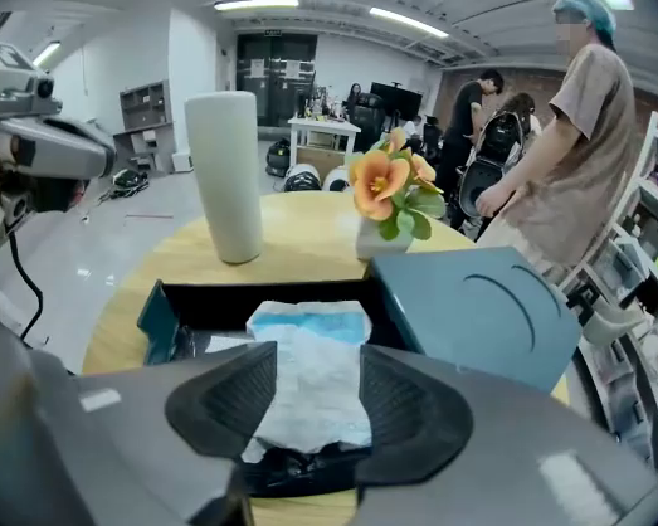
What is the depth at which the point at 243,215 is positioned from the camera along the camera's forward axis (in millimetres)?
175

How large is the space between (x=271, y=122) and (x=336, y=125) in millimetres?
3836

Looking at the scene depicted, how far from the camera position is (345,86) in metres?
3.375

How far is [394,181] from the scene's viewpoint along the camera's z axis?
14.6 cm

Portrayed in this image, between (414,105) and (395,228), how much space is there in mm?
5121

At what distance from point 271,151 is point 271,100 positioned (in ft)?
10.410

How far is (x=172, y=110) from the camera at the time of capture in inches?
67.37

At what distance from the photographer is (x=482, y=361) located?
0.300 ft

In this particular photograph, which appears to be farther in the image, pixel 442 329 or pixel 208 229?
pixel 208 229

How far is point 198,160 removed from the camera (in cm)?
13.1

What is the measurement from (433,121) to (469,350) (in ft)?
13.200

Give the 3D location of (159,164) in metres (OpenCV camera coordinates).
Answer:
(-2.523, -1.450, 1.996)

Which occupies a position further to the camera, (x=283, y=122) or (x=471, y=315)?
(x=283, y=122)

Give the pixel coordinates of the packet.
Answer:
[312,325]

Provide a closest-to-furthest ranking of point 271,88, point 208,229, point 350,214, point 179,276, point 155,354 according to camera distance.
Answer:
1. point 155,354
2. point 179,276
3. point 208,229
4. point 350,214
5. point 271,88

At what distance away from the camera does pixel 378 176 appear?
160 millimetres

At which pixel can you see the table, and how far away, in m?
(302, 228), 0.283 m

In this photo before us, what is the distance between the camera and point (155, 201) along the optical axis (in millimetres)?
1546

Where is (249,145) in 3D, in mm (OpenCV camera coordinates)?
(-68, -102, 139)
